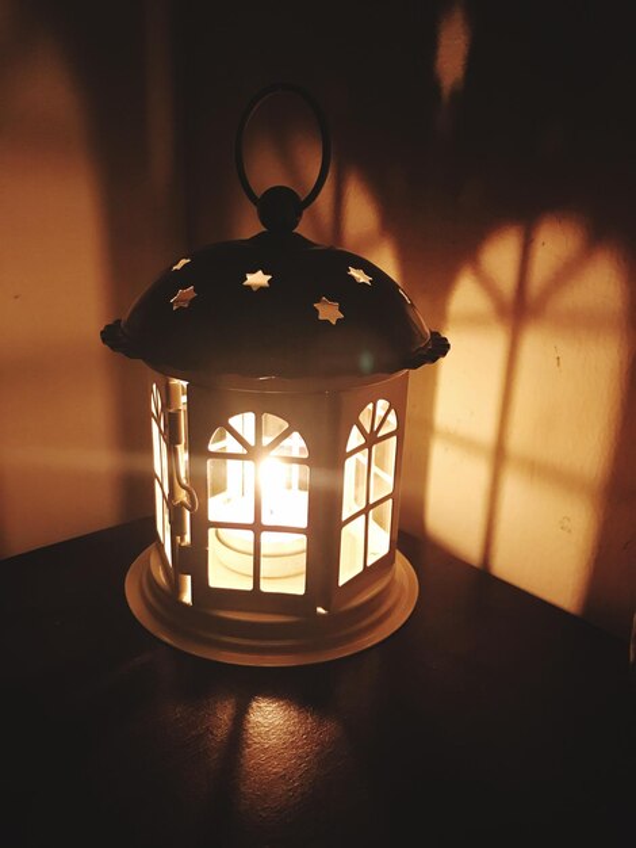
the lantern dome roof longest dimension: 116 millimetres.
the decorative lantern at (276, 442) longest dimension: 212 millimetres.
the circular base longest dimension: 101 millimetres.
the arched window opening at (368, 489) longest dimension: 74 millimetres.
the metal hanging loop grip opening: 34 millimetres.
